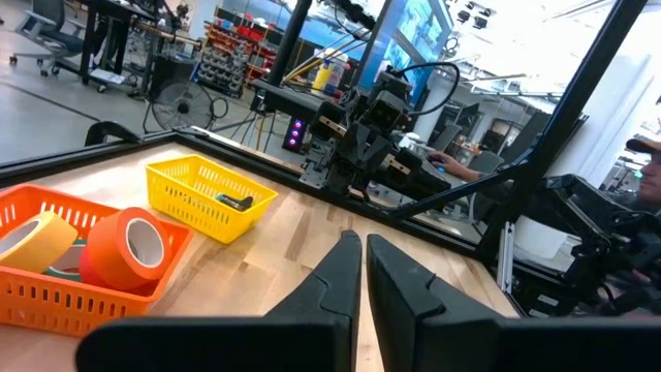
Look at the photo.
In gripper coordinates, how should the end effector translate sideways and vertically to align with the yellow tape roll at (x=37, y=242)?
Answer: left by 23.5 centimeters, down by 6.8 centimeters
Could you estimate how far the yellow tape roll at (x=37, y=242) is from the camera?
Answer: 25.1 centimeters
